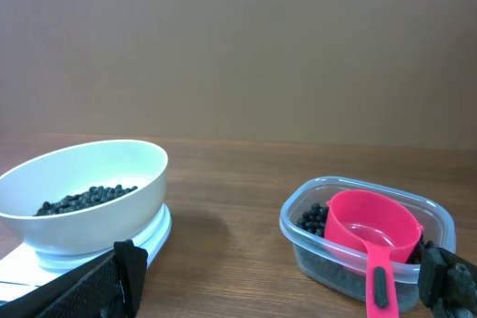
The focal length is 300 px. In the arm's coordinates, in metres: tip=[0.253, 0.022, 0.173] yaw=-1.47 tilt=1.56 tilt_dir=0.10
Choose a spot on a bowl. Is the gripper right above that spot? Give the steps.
Bowl: at (82, 185)
Going straight down, the gripper lands: below the image
Gap right in the image ~ -0.260 m
Gap up in the image ~ 0.252 m
Image right, in the arm's axes = (cos(yaw), sin(yaw)) = (cos(-1.47), sin(-1.47)) = (0.101, -0.995)
Image up, in the arm's axes = (-sin(yaw), cos(yaw)) = (0.995, 0.101)
Move = gap right * image right + gap up * image up = -0.260 * (0.101, -0.995) + 0.252 * (0.995, 0.101) = (0.224, 0.284) m
New position = tip + move = (0.253, 0.022) + (0.224, 0.284) = (0.477, 0.306) m
Distance to move = sqrt(0.224**2 + 0.284**2) = 0.362 m
Lined up (within 0.02 m)? 0.362 >= 0.02, so no
